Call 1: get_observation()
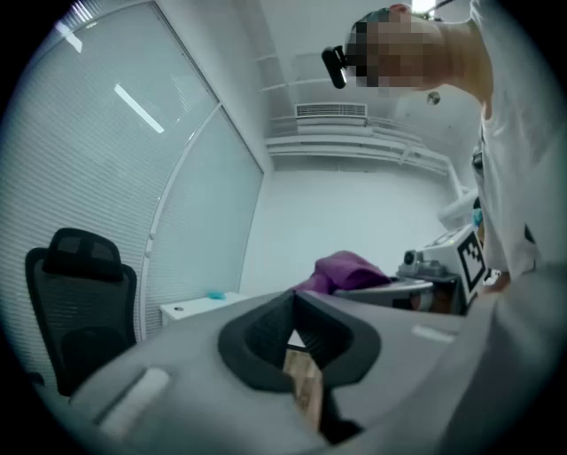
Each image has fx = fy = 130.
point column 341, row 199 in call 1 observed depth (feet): 5.7
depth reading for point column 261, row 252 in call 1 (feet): 5.4
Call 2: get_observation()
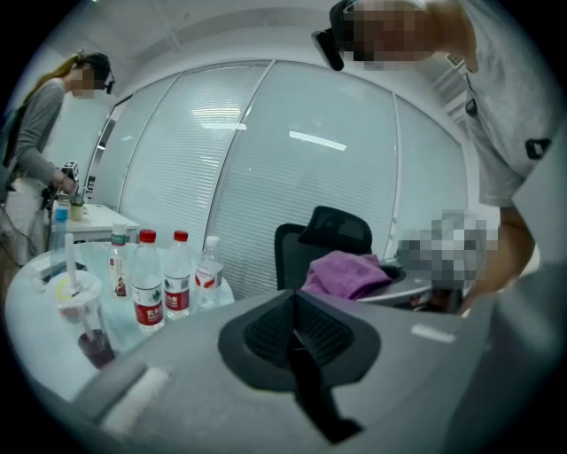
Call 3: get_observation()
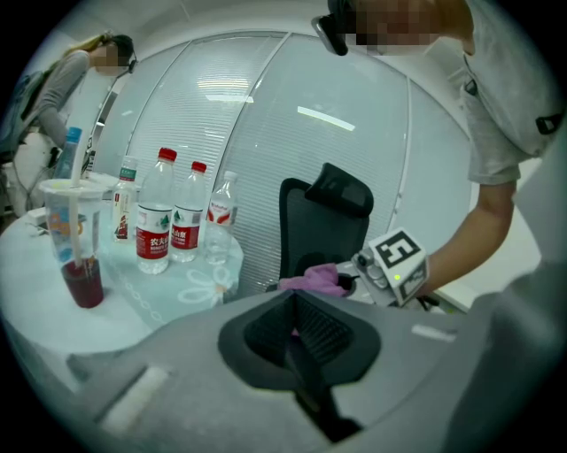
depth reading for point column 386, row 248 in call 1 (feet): 4.6
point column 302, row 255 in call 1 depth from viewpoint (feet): 5.1
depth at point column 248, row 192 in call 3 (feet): 2.4
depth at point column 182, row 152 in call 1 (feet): 2.3
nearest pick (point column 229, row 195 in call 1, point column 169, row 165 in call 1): point column 169, row 165 in call 1
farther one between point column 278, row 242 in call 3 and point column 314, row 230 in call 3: point column 278, row 242 in call 3
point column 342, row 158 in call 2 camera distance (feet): 2.4
